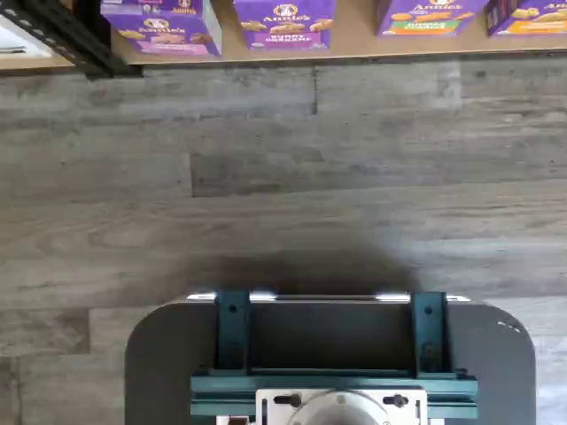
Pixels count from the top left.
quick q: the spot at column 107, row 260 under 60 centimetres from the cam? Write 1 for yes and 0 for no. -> 0
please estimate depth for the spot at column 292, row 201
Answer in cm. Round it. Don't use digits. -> ninety-nine centimetres
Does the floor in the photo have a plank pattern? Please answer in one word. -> Yes
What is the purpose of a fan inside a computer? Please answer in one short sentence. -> A fan moves air through the computer to keep its components cool.
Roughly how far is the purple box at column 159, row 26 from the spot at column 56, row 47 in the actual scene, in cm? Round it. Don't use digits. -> nineteen centimetres
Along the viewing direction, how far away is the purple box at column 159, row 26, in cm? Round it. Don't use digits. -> seventy-seven centimetres
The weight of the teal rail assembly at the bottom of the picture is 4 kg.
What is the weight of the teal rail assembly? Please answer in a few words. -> 4 kg
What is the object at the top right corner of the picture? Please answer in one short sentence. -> It is a purple Annie's box.
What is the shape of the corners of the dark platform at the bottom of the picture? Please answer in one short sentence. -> The corners of the dark platform are rounded.
